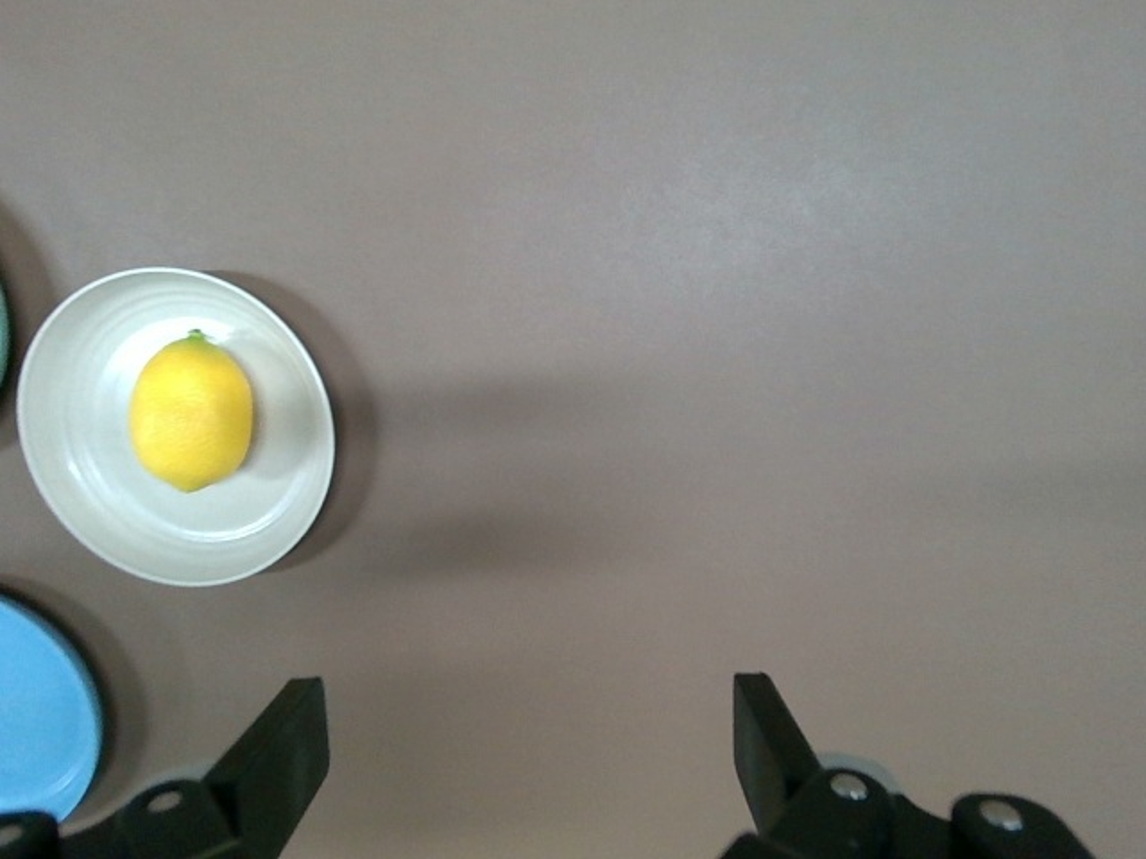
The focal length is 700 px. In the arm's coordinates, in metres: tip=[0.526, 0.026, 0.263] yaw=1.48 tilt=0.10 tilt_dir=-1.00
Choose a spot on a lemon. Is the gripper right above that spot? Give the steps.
Lemon: at (192, 403)
Spot straight below the gripper: (588, 451)
Error right in the image ≈ -0.213 m
Error up in the image ≈ 0.040 m
Image right, in the arm's axes = (cos(yaw), sin(yaw)) = (cos(1.48), sin(1.48)) = (0.091, 0.996)
Image up, in the arm's axes = (-sin(yaw), cos(yaw)) = (-0.996, 0.091)
Move = error right × image right + error up × image up = -0.213 × (0.091, 0.996) + 0.040 × (-0.996, 0.091) = (-0.059, -0.209) m
Goal = tip + move = (0.526, 0.026) + (-0.059, -0.209) = (0.467, -0.183) m
Length of the move = √((-0.059)² + (-0.209)²) = 0.217 m
Lined up (within 0.02 m)? 0.217 ≥ 0.02, so no
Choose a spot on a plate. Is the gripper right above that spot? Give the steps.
Plate: at (224, 532)
Spot straight below the gripper: (588, 451)
Error right in the image ≈ -0.238 m
Error up in the image ≈ -0.053 m
Image right, in the arm's axes = (cos(yaw), sin(yaw)) = (cos(1.48), sin(1.48)) = (0.091, 0.996)
Image up, in the arm's axes = (-sin(yaw), cos(yaw)) = (-0.996, 0.091)
Move = error right × image right + error up × image up = -0.238 × (0.091, 0.996) + (-0.053) × (-0.996, 0.091) = (0.031, -0.242) m
Goal = tip + move = (0.526, 0.026) + (0.031, -0.242) = (0.557, -0.216) m
Length of the move = √(0.031² + (-0.242)²) = 0.244 m
Lined up (within 0.02 m)? 0.244 ≥ 0.02, so no
